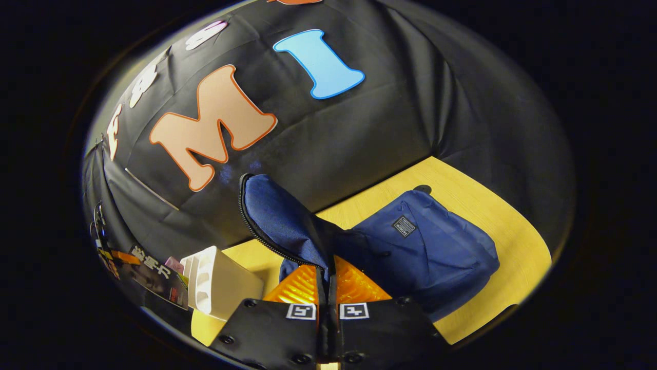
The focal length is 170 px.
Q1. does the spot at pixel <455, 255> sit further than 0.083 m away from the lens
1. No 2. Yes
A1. 2. Yes

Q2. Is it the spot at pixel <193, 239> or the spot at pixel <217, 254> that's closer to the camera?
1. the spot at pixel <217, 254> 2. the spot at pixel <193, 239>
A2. 1. the spot at pixel <217, 254>

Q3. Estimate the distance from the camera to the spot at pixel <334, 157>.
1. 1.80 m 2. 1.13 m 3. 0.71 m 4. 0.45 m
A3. 4. 0.45 m

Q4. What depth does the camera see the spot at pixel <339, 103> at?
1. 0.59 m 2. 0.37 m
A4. 2. 0.37 m

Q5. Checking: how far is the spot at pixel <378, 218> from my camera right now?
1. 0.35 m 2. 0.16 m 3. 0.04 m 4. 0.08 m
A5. 1. 0.35 m

